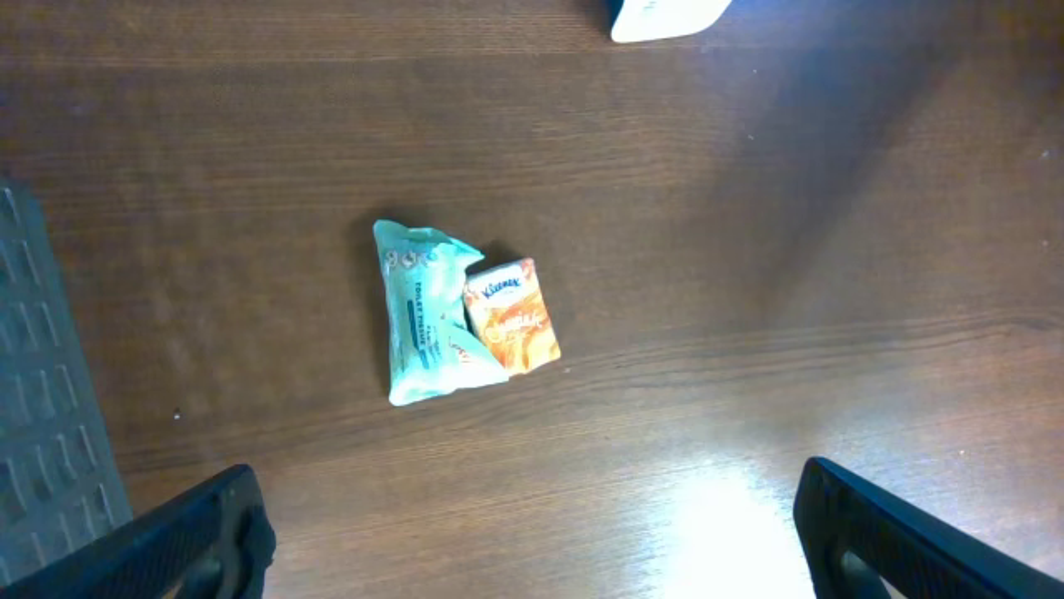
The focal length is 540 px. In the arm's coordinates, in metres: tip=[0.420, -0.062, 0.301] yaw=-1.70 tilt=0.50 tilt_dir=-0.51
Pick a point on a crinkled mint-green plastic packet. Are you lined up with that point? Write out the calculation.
Crinkled mint-green plastic packet: at (441, 360)
Where the gripper would land: (451, 353)
Error right in the picture ≈ -0.006 m
Error up in the picture ≈ -0.005 m
Picture right, in the arm's axes = (cos(yaw), sin(yaw)) = (cos(-1.70), sin(-1.70)) = (-0.129, -0.992)
Picture up, in the arm's axes = (-sin(yaw), cos(yaw)) = (0.992, -0.129)
Move = error right × picture right + error up × picture up = -0.006 × (-0.129, -0.992) + (-0.005) × (0.992, -0.129) = (-0.004, 0.007) m
New position = tip + move = (0.420, -0.062) + (-0.004, 0.007) = (0.416, -0.055) m
Length of the move = √((-0.004)² + 0.007²) = 0.008 m
Lined up (within 0.02 m)? 0.008 < 0.02, so yes
